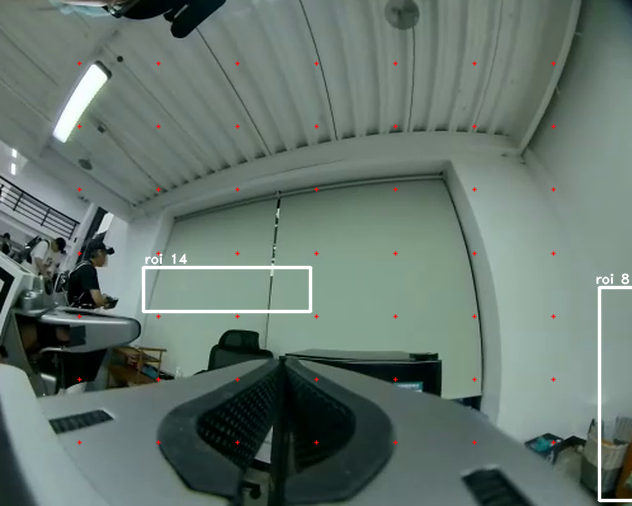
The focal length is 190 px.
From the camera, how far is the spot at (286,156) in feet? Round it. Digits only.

7

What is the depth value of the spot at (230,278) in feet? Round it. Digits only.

6

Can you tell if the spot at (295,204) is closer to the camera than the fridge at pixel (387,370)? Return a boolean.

False

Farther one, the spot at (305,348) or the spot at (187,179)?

spot at (187,179)

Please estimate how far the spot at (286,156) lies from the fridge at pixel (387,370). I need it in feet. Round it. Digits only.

7

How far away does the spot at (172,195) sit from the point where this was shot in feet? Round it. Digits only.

8

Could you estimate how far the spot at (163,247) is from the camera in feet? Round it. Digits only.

7

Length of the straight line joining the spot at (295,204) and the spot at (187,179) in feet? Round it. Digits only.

5

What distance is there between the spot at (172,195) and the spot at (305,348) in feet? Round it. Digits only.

9

